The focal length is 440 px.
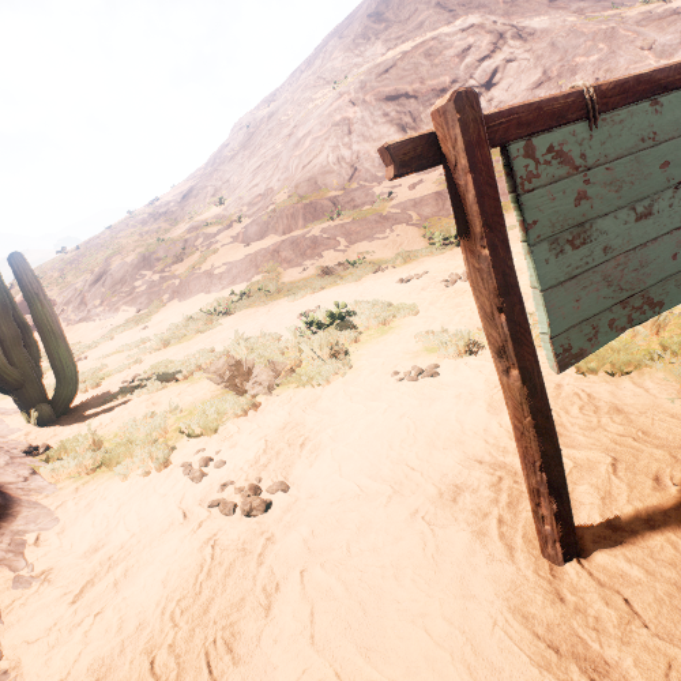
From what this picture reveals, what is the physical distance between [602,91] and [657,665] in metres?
2.43

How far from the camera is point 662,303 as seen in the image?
2534mm

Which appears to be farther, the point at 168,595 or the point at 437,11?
the point at 437,11

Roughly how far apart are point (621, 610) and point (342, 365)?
165 inches

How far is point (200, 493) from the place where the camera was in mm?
3718

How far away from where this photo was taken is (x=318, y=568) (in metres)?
2.50

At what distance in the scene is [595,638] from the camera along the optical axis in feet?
6.38

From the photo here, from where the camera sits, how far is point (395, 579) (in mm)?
2384

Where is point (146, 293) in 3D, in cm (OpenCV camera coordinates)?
(-1074, -262, 2322)

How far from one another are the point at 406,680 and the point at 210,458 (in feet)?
9.21

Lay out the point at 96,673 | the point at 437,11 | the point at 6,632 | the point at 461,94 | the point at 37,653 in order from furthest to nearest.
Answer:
the point at 437,11 → the point at 6,632 → the point at 37,653 → the point at 96,673 → the point at 461,94

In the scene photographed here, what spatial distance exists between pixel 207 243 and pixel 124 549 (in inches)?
933

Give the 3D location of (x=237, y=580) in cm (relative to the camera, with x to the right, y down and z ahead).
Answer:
(-61, 139, 258)

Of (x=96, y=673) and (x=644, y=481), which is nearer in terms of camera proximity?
(x=96, y=673)

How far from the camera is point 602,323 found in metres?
2.35

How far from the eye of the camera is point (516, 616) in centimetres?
208

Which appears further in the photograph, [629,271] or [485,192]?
[629,271]

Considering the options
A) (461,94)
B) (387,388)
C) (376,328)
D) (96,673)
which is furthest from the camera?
(376,328)

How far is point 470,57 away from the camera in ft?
77.0

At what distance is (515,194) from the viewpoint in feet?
6.62

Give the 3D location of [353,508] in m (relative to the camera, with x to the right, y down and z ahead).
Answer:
(0.08, 1.13, 3.03)

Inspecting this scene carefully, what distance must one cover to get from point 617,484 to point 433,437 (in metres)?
1.33

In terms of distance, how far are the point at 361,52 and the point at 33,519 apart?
40277 mm
